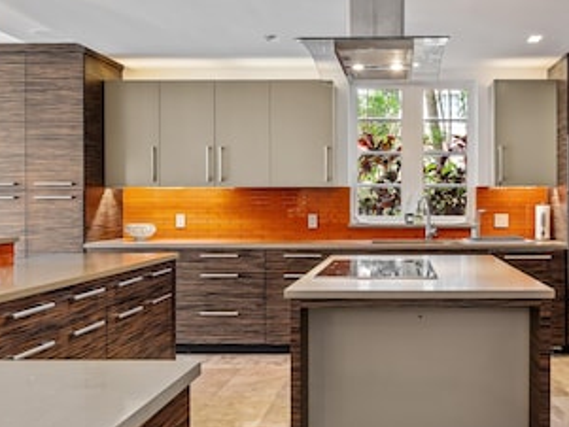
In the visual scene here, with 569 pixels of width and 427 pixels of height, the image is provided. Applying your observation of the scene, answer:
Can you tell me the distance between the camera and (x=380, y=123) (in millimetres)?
6312

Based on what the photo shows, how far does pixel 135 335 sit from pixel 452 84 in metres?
3.71

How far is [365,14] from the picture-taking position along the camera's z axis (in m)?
3.38

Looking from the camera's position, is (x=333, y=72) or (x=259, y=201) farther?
(x=259, y=201)

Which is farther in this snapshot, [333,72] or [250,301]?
[250,301]

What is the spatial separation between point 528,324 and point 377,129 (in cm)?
393

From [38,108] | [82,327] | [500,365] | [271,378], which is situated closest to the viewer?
[500,365]

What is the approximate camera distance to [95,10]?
4703mm

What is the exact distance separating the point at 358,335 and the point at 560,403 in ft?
6.54

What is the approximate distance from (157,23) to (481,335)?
11.1 feet

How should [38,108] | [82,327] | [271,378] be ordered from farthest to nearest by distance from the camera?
[38,108]
[271,378]
[82,327]

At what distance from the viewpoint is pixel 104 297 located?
3643 mm

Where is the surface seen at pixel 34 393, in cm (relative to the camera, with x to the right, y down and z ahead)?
(-41, 30, 127)

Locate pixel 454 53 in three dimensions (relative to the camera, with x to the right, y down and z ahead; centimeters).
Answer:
(138, -130, 550)

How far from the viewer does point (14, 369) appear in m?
1.47

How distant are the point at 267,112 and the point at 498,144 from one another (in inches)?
77.3

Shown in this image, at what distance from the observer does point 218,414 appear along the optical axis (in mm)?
4110

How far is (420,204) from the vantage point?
20.3 feet

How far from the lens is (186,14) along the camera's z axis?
15.4 ft

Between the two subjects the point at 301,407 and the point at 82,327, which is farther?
the point at 82,327

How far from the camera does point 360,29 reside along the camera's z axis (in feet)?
11.2

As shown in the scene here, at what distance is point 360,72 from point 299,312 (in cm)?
153

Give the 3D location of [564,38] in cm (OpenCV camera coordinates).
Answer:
(206, -130, 489)
